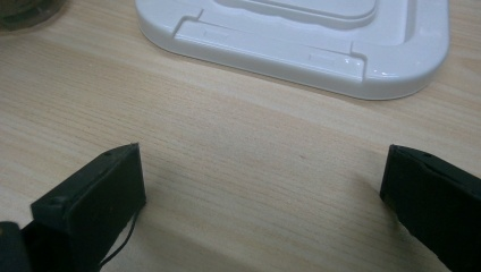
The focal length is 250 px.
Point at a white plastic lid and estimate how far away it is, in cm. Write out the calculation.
Pixel: (360, 48)
Endpoints: (169, 49), (447, 49)
Span in pixels = 447 − 169 = 278 px
True span ≈ 13.6 cm
Distance from the camera = focal length × true span ÷ span in pixels = 250 × 13.6 ÷ 278 = 12.2 cm
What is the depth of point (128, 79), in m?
0.123
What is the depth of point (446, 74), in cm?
12.4
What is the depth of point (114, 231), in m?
0.068
